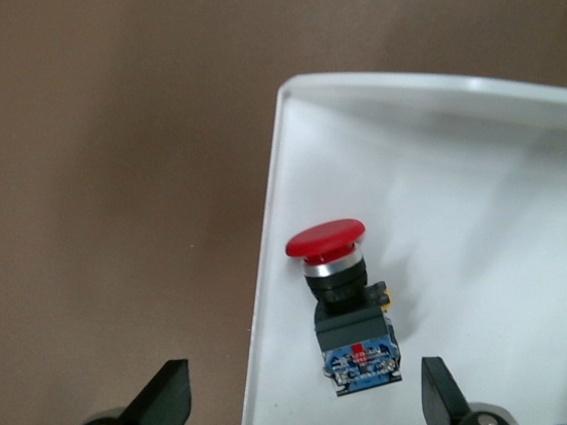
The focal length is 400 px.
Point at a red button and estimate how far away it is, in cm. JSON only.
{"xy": [327, 241], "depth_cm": 20.0}
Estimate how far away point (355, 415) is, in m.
0.261
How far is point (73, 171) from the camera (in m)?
0.358
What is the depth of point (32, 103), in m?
0.349
